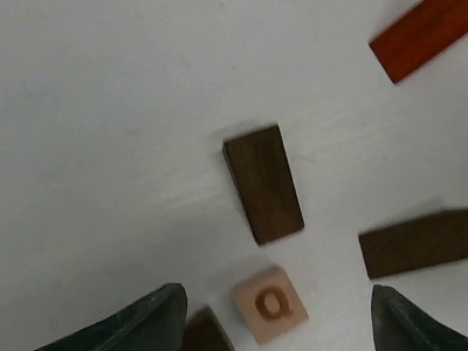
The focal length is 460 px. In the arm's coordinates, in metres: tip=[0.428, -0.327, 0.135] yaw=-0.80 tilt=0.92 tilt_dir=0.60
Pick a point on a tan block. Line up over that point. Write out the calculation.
Tan block: at (267, 300)
Where the gripper would land: (242, 275)
Offset right in the image ≈ 0.009 m
Offset up in the image ≈ -0.012 m
Image right, in the arm's axes = (cos(yaw), sin(yaw)) = (cos(-0.80), sin(-0.80)) = (0.697, -0.717)
Image up, in the arm's axes = (-sin(yaw), cos(yaw)) = (0.717, 0.697)
Move = offset right * image right + offset up * image up = 0.009 * (0.697, -0.717) + (-0.012) * (0.717, 0.697) = (-0.002, -0.015) m
Goal = tip + move = (0.428, -0.327) + (-0.002, -0.015) = (0.426, -0.342) m
Length of the move = sqrt((-0.002)^2 + (-0.015)^2) = 0.015 m
Lined up to begin with (within 0.02 m)? 0.015 < 0.02, so yes
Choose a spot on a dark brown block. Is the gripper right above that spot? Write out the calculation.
Dark brown block: at (435, 239)
Where the gripper would land: (242, 275)
Offset right in the image ≈ 0.107 m
Offset up in the image ≈ 0.019 m
Image right, in the arm's axes = (cos(yaw), sin(yaw)) = (cos(-0.80), sin(-0.80)) = (0.697, -0.717)
Image up, in the arm's axes = (-sin(yaw), cos(yaw)) = (0.717, 0.697)
Move = offset right * image right + offset up * image up = 0.107 * (0.697, -0.717) + 0.019 * (0.717, 0.697) = (0.088, -0.063) m
Goal = tip + move = (0.428, -0.327) + (0.088, -0.063) = (0.516, -0.390) m
Length of the move = sqrt(0.088^2 + (-0.063)^2) = 0.108 m
Lined up (within 0.02 m)? 0.108 >= 0.02, so no
